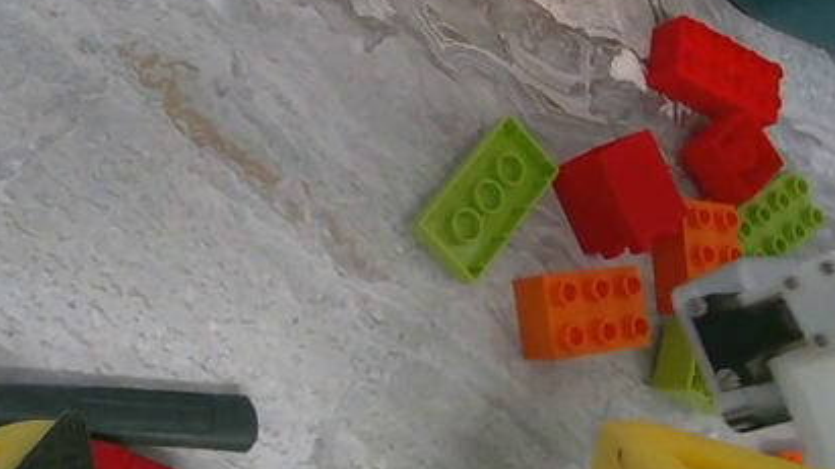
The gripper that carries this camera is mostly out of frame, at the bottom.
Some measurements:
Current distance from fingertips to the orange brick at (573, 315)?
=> approx 22.9 centimeters
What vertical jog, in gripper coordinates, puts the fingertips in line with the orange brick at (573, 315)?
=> Move 10.9 centimeters down.
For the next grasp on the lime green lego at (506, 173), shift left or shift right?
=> Pretty sure it's right.
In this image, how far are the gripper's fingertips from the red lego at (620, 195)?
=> About 24.3 centimeters straight-line.
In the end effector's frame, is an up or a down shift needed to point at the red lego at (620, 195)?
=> Go down.
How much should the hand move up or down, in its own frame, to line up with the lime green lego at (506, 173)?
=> It's 6.8 centimeters down in the gripper's frame.
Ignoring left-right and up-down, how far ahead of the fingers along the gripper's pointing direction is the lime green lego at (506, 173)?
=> Close to 21.7 centimeters.
